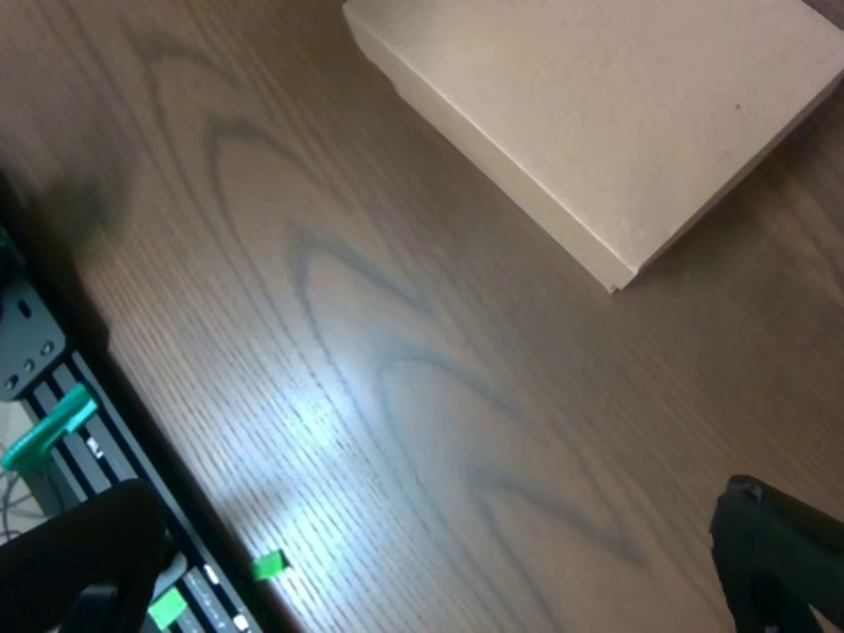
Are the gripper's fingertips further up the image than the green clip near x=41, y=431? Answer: no
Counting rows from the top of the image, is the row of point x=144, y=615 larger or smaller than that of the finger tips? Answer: larger
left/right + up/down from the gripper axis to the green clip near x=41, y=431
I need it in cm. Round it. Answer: left 26, then down 16
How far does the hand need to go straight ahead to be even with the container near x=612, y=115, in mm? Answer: 195
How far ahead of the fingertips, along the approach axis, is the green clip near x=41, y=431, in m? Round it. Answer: 0.24
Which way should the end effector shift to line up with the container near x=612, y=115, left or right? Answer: right
